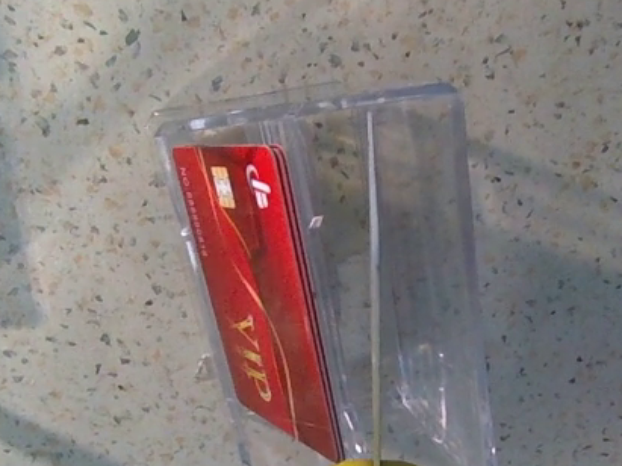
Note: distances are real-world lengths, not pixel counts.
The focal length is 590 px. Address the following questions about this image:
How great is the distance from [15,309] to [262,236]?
0.112 meters

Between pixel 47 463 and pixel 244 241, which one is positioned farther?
pixel 47 463

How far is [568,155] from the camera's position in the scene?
0.176m

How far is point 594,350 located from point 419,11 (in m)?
0.124

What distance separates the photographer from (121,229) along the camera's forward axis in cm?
19.4

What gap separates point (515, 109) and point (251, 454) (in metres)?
0.149

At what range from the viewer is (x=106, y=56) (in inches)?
7.07

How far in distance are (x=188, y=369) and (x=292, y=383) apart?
6.6 cm

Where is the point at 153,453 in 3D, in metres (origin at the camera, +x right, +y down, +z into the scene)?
(-0.057, 0.080, 0.217)

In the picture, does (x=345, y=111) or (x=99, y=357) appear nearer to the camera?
(x=345, y=111)

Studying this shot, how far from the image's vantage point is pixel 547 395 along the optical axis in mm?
199

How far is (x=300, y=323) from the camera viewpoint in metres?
0.140

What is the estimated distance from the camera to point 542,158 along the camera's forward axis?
6.96 inches

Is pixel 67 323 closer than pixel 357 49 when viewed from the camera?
No

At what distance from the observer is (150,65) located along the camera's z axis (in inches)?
7.06

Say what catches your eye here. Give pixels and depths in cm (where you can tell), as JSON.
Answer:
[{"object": "clear stand", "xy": [415, 280]}, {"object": "red credit card", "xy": [255, 295], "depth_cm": 15.1}]

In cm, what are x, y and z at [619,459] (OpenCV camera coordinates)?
(11.4, 8.4, 20.3)

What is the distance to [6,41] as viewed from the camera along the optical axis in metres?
0.181
